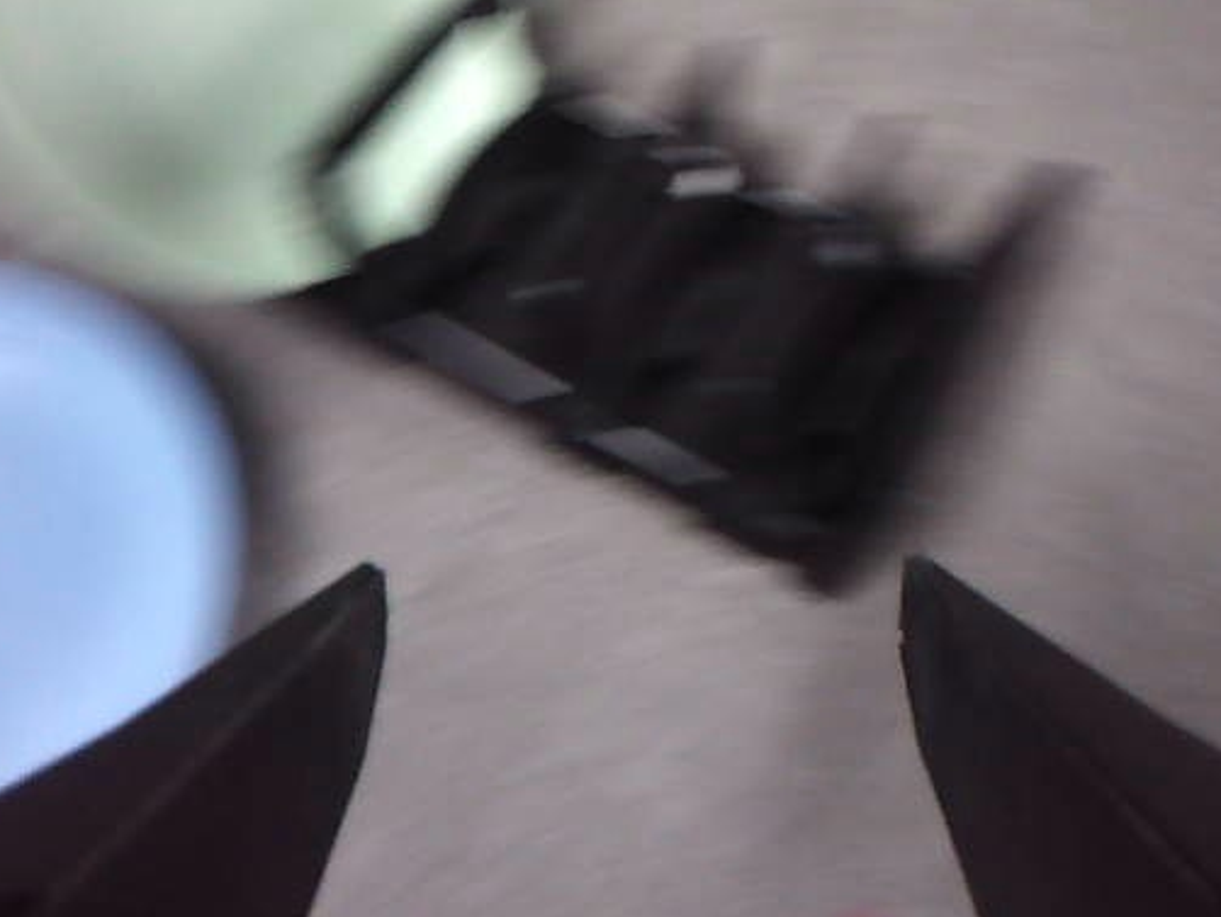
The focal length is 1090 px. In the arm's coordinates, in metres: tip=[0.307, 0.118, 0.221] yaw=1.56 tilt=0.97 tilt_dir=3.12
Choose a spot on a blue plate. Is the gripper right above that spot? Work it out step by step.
Blue plate: pixel (42, 531)
Spot straight below the gripper: (624, 874)
Gap right in the picture ≈ -0.168 m
Gap up in the picture ≈ 0.084 m
Picture right, in the arm's axes = (cos(yaw), sin(yaw)) = (cos(1.56), sin(1.56)) = (0.011, 1.000)
Picture up, in the arm's axes = (-sin(yaw), cos(yaw)) = (-1.000, 0.011)
Move = gap right · picture right + gap up · picture up = -0.168 · (0.011, 1.000) + 0.084 · (-1.000, 0.011) = (-0.086, -0.167) m
Target = tip + move = (0.307, 0.118) + (-0.086, -0.167) = (0.221, -0.049) m
Distance to move = √((-0.086)² + (-0.167)²) = 0.188 m
Lined up (within 0.02 m)? 0.188 ≥ 0.02, so no
